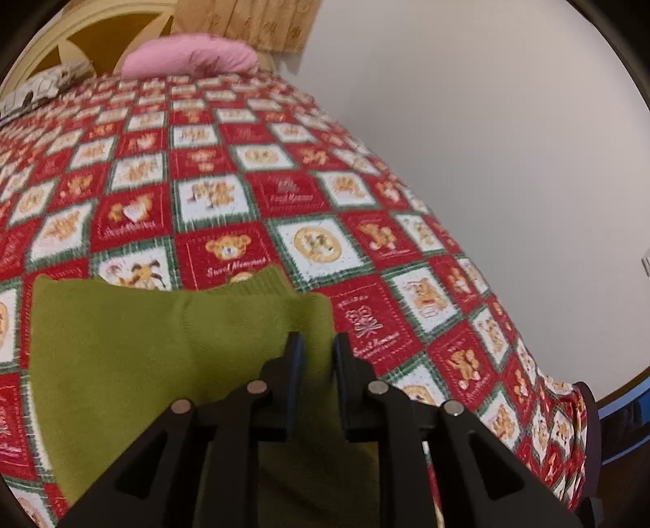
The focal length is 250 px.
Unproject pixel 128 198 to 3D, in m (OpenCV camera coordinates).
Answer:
(-0.212, -0.087, 0.210)

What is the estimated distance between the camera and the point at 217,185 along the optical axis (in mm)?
264

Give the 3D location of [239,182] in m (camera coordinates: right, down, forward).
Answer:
(-0.095, -0.114, 0.279)

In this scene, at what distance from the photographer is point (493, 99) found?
66.5cm

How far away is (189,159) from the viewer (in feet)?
0.941

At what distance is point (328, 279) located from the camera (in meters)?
0.236

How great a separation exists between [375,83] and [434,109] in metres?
0.487

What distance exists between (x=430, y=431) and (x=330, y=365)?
0.186ft

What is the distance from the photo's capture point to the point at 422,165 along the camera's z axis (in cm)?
115.4

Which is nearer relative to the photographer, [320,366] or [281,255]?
[320,366]

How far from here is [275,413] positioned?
0.220 ft

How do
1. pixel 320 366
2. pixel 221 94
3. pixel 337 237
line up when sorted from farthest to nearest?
1. pixel 221 94
2. pixel 337 237
3. pixel 320 366

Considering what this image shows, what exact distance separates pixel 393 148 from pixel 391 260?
1297 mm

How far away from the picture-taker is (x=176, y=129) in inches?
12.84

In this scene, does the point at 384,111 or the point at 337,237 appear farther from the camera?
the point at 384,111

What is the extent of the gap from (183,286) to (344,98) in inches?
72.57

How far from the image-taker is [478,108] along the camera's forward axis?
75.6 cm
